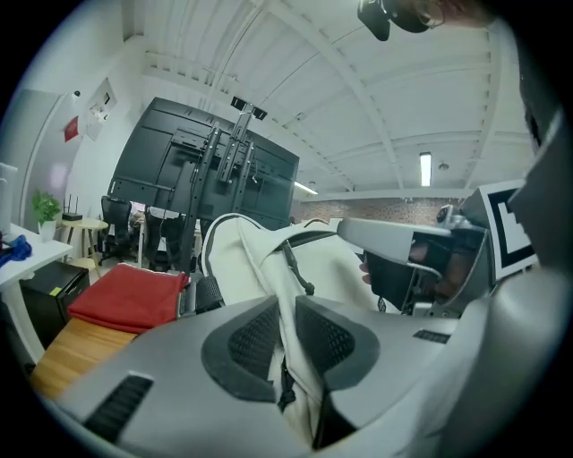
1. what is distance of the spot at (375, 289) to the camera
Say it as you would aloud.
Fourteen centimetres
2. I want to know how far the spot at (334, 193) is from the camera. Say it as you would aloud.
Four hundred seventy-eight centimetres
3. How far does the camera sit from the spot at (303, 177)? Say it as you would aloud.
Four hundred fifty-three centimetres
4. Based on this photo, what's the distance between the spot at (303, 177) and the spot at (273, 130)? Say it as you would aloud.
Two hundred forty-six centimetres
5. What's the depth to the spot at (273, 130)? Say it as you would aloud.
Two hundred twenty-two centimetres
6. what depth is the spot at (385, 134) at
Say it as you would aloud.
One hundred sixty-eight centimetres
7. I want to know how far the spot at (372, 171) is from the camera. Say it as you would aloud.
Three hundred eight centimetres
